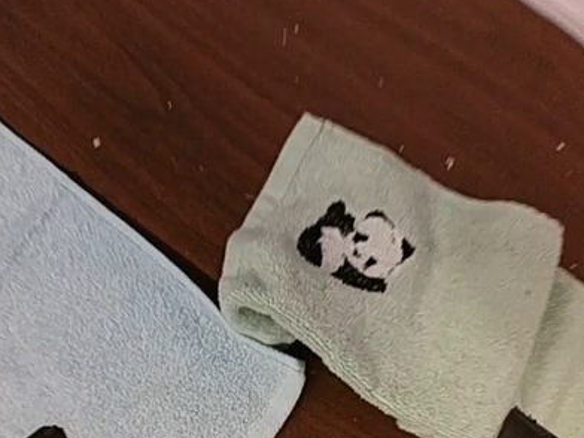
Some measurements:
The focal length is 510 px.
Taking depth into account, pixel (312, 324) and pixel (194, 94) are 6.6 in apart.
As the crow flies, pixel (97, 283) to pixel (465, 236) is 8.4 in.
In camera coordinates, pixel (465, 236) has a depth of 10.7 in.
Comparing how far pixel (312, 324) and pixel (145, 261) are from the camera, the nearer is pixel (312, 324).
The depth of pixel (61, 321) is 10.9 in.
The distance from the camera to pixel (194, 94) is 12.4 in.
